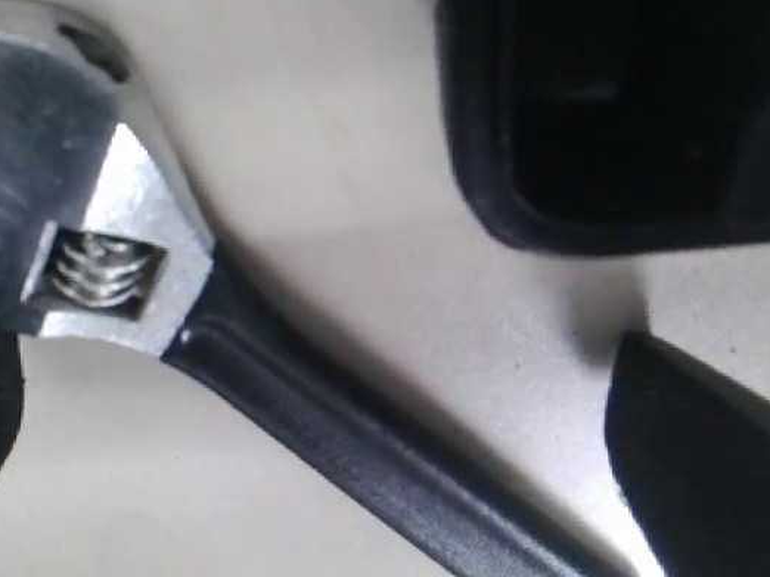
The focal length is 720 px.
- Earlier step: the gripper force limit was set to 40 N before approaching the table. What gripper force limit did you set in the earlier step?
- The gripper force limit was set to 40 N.
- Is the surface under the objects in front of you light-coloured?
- Yes, it is.
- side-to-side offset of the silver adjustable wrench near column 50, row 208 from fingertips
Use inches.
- 1.4 in to the left
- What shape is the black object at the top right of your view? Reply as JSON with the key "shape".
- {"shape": "rectangular with rounded corners"}
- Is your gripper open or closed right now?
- Open
